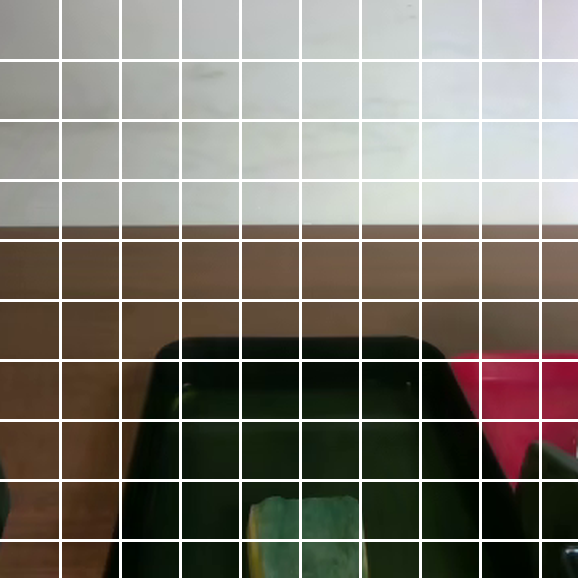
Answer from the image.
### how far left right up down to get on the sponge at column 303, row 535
1.8 centimeters right, 13.4 centimeters down.

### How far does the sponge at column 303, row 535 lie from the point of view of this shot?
23.9 centimeters.

